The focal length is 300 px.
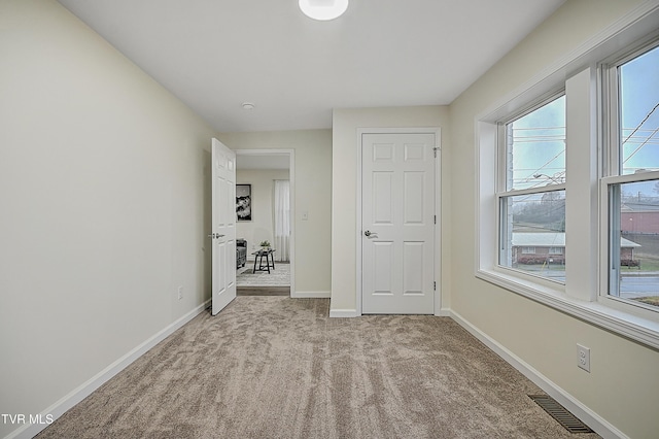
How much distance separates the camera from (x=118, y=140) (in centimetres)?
215

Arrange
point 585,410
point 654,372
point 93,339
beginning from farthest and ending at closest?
point 93,339
point 585,410
point 654,372

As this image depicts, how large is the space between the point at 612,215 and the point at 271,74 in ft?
8.17

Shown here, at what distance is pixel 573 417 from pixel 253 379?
6.11 feet

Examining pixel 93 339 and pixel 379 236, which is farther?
pixel 379 236

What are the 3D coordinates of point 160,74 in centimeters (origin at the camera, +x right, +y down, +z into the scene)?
(-141, -121, 250)

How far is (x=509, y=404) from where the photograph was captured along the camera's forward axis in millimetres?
1734

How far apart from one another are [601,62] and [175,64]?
279cm

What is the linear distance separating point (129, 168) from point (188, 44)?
1001 mm

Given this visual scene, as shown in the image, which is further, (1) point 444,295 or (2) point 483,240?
(1) point 444,295

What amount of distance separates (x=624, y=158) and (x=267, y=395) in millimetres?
2374

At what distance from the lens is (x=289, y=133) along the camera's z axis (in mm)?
4184

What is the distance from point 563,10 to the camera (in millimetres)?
1705

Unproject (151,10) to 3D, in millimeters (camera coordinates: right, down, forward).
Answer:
(-1027, -1206, 1730)

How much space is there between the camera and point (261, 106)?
10.6 feet

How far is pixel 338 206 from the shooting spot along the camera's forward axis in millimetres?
3322

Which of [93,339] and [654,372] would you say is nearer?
[654,372]

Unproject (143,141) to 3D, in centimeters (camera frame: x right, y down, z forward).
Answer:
(-152, -63, 244)

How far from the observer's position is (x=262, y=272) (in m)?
6.12

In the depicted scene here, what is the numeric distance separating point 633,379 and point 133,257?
3048 millimetres

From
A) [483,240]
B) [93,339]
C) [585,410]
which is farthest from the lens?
[483,240]

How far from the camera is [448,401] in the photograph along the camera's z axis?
69.8 inches

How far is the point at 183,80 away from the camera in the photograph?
261 centimetres
